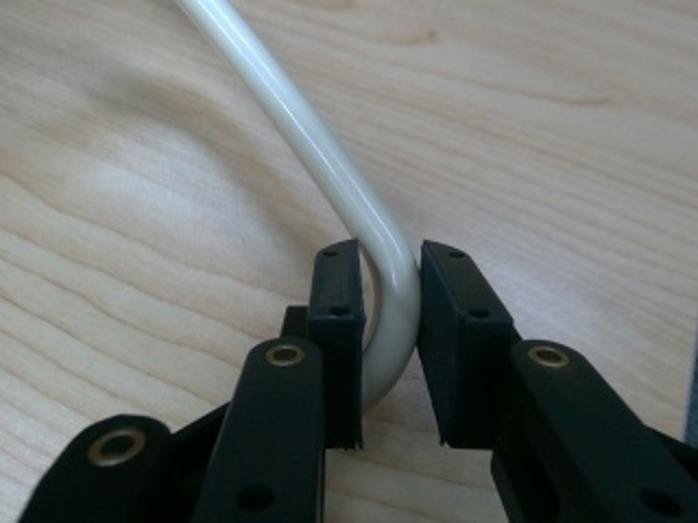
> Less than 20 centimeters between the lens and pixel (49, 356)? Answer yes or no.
Yes
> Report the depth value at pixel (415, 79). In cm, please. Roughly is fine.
About 16 centimeters
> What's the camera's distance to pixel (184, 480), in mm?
About 62 millimeters
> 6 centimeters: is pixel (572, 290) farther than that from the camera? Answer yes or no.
Yes
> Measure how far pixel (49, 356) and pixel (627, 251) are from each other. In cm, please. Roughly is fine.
About 17 centimeters
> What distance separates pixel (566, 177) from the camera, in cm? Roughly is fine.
About 15 centimeters
